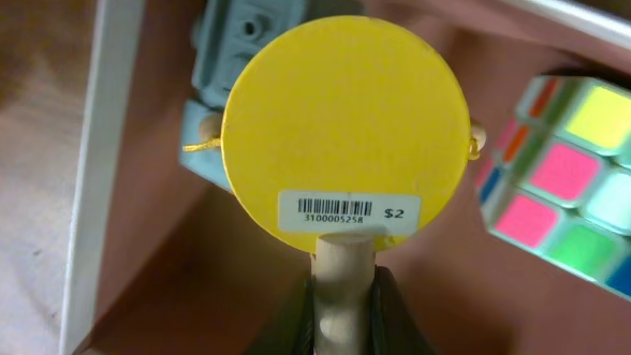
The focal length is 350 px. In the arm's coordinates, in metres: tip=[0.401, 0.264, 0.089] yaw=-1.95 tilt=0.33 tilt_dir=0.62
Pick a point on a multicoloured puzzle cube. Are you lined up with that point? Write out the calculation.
Multicoloured puzzle cube: at (576, 182)
Where the gripper would land: (383, 184)
Offset right in the picture ≈ 0.067 m
Offset up in the picture ≈ 0.026 m
Picture right, in the arm's axes = (cos(yaw), sin(yaw)) = (cos(-1.95), sin(-1.95)) = (-0.370, -0.929)
Picture up, in the arm's axes = (-sin(yaw), cos(yaw)) = (0.929, -0.370)
Move = offset right · picture right + offset up · picture up = 0.067 · (-0.370, -0.929) + 0.026 · (0.929, -0.370) = (-0.001, -0.072) m
New position = tip + move = (0.401, 0.264) + (-0.001, -0.072) = (0.400, 0.192) m
Distance to move = √((-0.001)² + (-0.072)²) = 0.072 m
Lined up (within 0.02 m)? 0.072 ≥ 0.02, so no
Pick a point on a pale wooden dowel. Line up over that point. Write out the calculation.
Pale wooden dowel: at (342, 264)
Where the gripper would land: (383, 184)
Offset right in the picture ≈ 0.008 m (measured parallel to the ground, though from here the point appears left of the landing spot)
Offset up in the picture ≈ 0.018 m (measured parallel to the ground, though from here the point appears below the landing spot)
Picture right, in the arm's axes = (cos(yaw), sin(yaw)) = (cos(-1.95), sin(-1.95)) = (-0.370, -0.929)
Picture up, in the arm's axes = (-sin(yaw), cos(yaw)) = (0.929, -0.370)
Move = offset right · picture right + offset up · picture up = 0.008 · (-0.370, -0.929) + 0.018 · (0.929, -0.370) = (0.014, -0.014) m
New position = tip + move = (0.401, 0.264) + (0.014, -0.014) = (0.415, 0.250) m
Distance to move = √(0.014² + (-0.014)²) = 0.01980 m
Lined up before moving (within 0.02 m)? 0.01980 < 0.02, so yes
